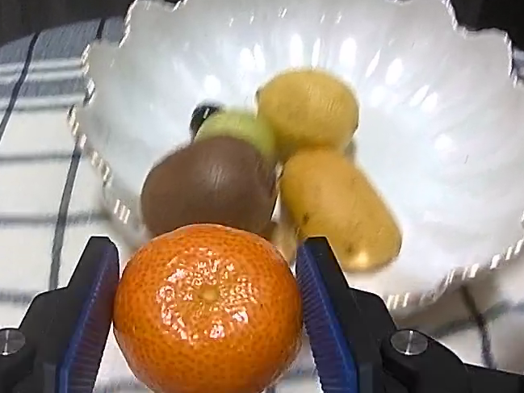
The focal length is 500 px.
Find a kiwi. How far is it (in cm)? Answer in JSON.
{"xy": [219, 177], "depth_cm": 20.9}
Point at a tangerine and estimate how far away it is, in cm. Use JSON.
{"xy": [205, 301], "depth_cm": 10.0}
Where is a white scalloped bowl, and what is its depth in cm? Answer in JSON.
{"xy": [456, 152], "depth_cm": 30.2}
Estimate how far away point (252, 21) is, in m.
0.376
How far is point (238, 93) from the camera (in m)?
0.362
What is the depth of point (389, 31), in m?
0.361
